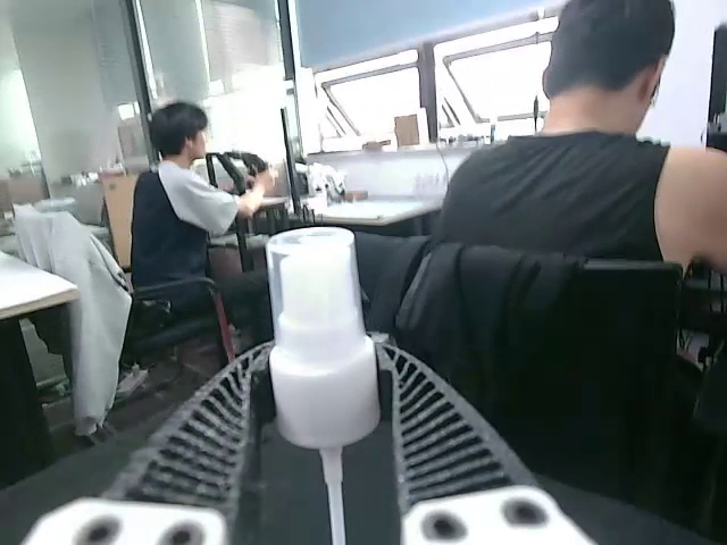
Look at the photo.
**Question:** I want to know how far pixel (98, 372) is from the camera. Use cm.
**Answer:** About 158.0 cm.

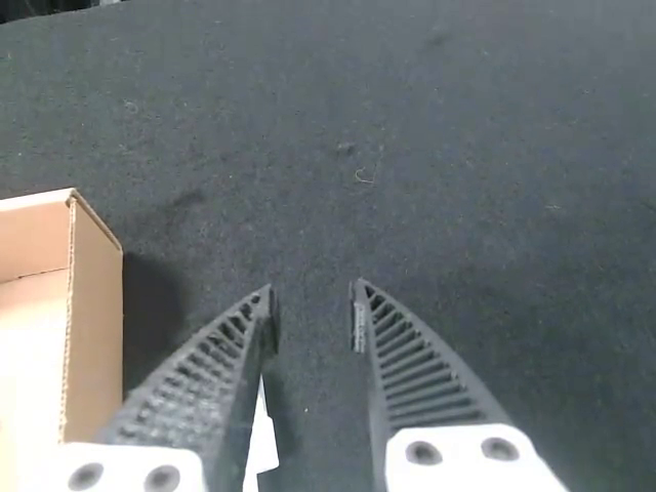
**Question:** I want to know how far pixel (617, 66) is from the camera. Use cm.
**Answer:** About 27.4 cm.

